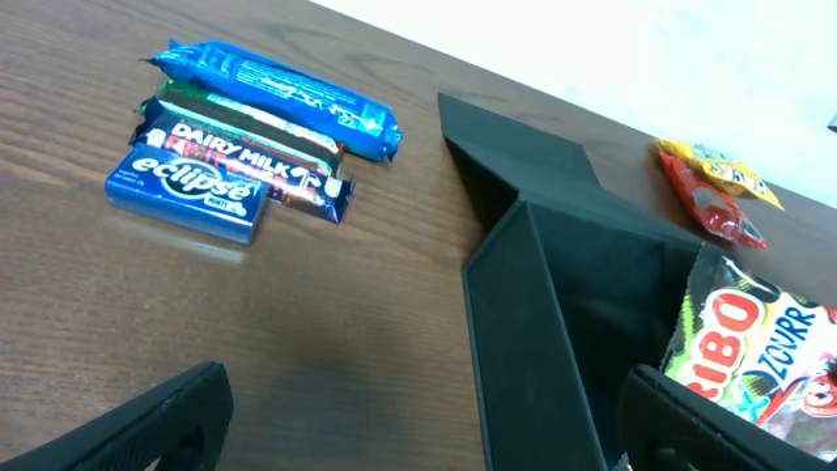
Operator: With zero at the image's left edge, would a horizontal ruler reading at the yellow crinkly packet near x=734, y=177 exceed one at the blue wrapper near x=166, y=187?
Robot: Yes
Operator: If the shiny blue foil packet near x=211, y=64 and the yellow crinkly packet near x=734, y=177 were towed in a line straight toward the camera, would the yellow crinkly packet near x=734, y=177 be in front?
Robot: No
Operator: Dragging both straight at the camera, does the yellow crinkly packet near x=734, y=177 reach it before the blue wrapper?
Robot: No
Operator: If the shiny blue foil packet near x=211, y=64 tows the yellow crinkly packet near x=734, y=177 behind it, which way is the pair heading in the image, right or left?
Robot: Left
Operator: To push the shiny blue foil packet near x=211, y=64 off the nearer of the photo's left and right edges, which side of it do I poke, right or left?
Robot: Right
